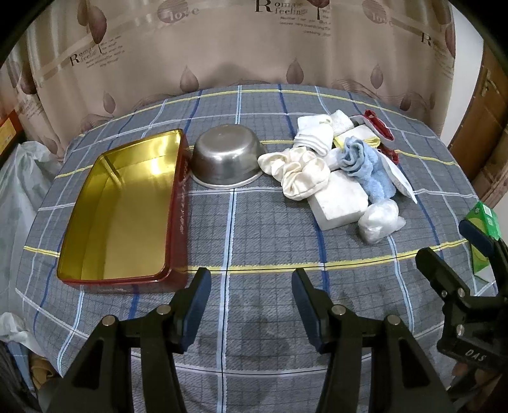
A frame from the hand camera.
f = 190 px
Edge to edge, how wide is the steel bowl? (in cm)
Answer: 9.7
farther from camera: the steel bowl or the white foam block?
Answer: steel bowl
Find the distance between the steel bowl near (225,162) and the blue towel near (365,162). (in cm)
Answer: 18.1
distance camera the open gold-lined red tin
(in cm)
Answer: 25.4
